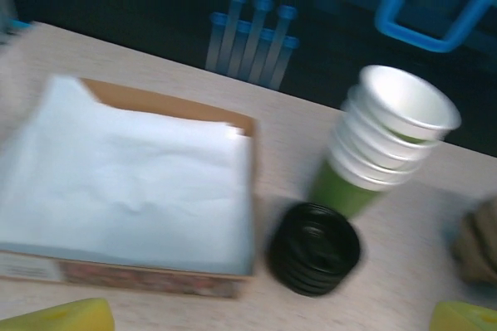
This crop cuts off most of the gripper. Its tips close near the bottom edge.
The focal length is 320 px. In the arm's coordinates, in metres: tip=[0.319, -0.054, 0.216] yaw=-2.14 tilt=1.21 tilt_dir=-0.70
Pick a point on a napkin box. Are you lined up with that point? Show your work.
Napkin box: at (17, 265)
Going straight down, the gripper lands: below the image
Error right in the image ≈ -0.144 m
Error up in the image ≈ 0.085 m
Image right, in the arm's axes = (cos(yaw), sin(yaw)) = (cos(-2.14), sin(-2.14)) = (-0.539, -0.842)
Image up, in the arm's axes = (-sin(yaw), cos(yaw)) = (0.842, -0.539)
Move = error right × image right + error up × image up = -0.144 × (-0.539, -0.842) + 0.085 × (0.842, -0.539) = (0.149, 0.075) m
New position = tip + move = (0.319, -0.054) + (0.149, 0.075) = (0.468, 0.021) m
Length of the move = √(0.149² + 0.075²) = 0.167 m
Lined up (within 0.02 m)? 0.167 ≥ 0.02, so no
